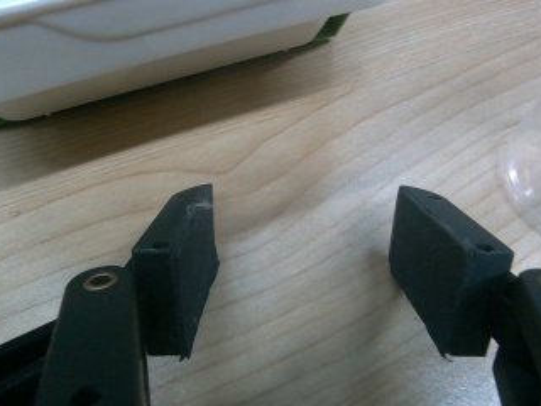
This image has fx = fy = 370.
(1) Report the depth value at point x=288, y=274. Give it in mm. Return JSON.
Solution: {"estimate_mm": 113}
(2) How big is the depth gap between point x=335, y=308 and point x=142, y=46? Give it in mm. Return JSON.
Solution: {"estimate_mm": 28}
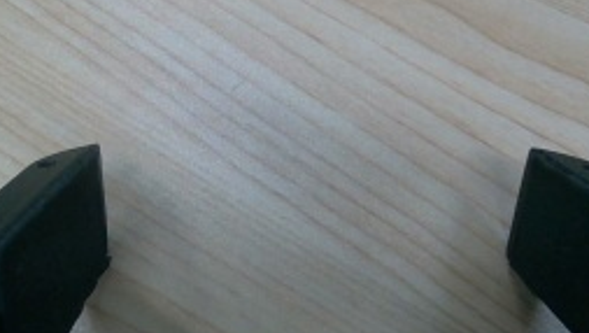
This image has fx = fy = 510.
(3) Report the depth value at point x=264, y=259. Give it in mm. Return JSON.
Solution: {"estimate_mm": 108}
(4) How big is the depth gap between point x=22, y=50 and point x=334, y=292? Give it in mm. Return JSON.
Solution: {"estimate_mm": 21}
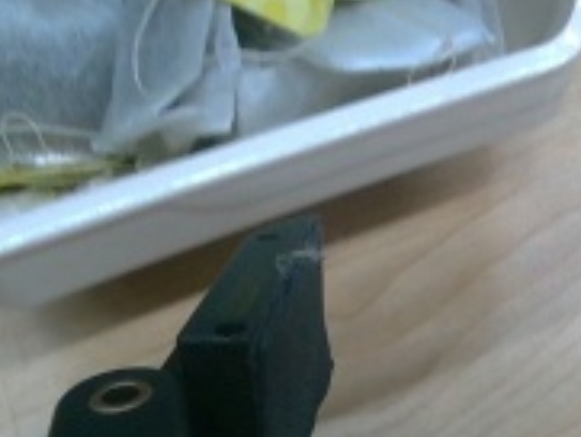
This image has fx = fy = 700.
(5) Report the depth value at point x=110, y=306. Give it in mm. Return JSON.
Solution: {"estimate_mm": 186}
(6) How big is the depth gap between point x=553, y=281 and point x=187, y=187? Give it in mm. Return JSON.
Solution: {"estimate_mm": 53}
